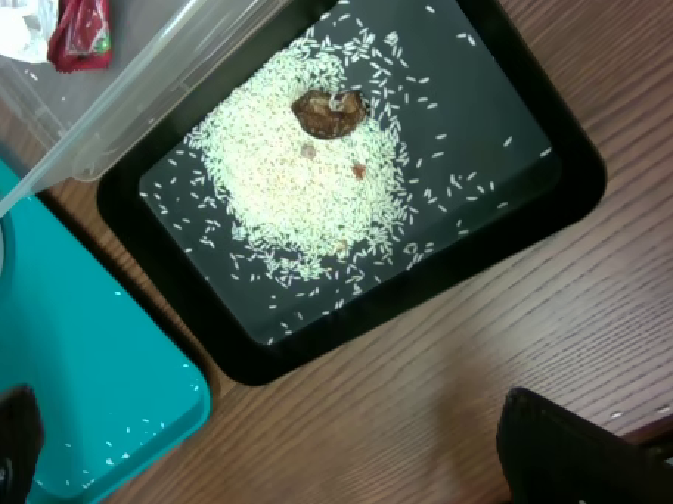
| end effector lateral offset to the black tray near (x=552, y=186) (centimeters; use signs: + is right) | +17.0 |
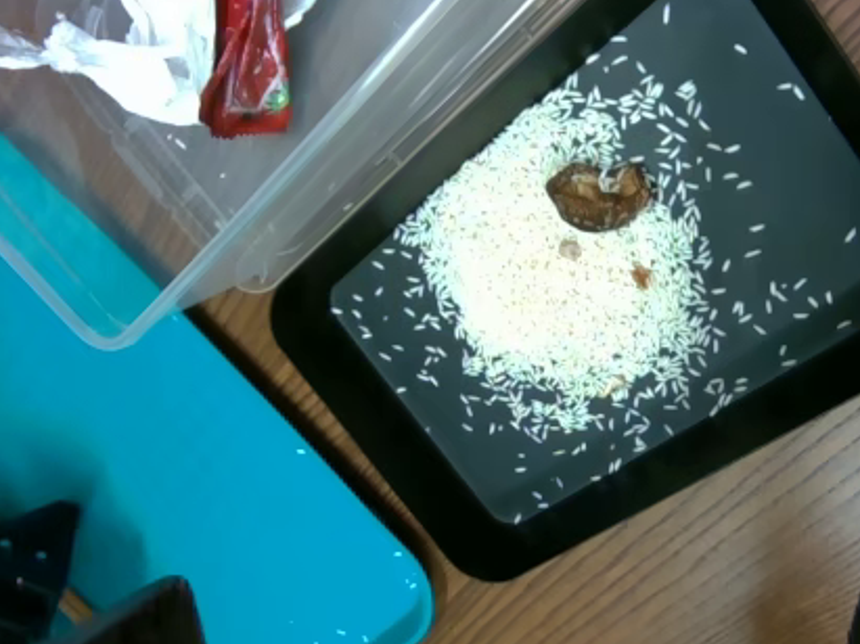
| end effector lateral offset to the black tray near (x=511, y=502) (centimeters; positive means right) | -0.7 |
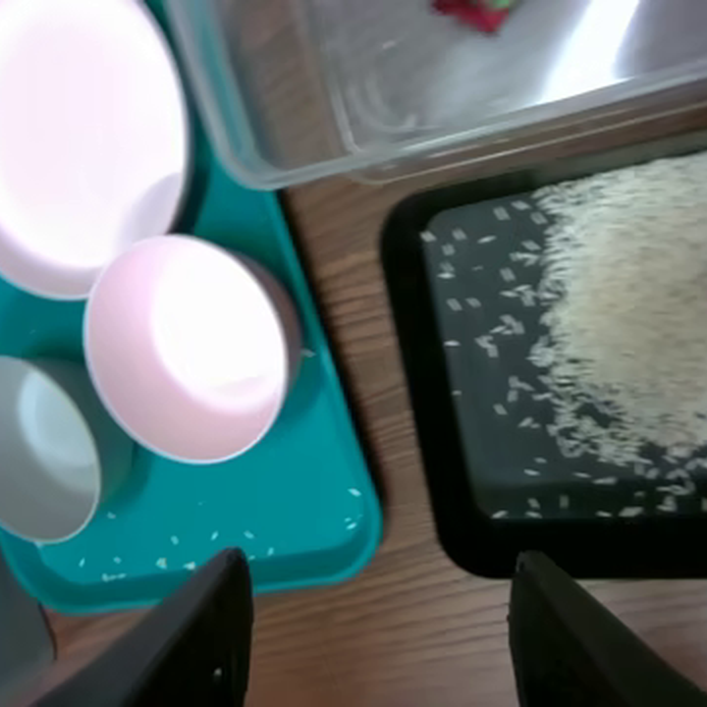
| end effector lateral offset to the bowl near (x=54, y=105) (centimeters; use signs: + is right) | -18.7 |
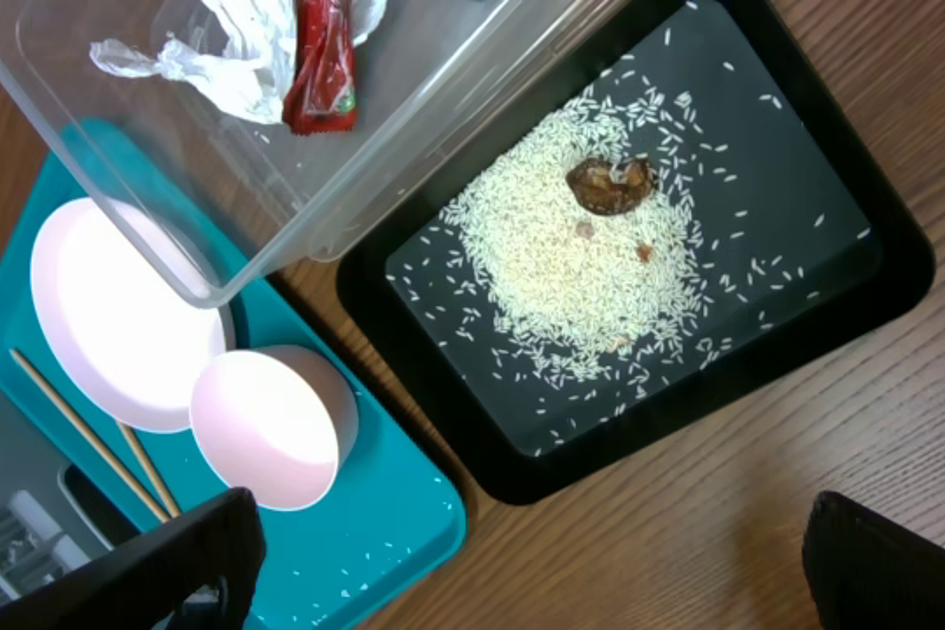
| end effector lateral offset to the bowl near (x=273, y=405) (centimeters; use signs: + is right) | -18.9 |
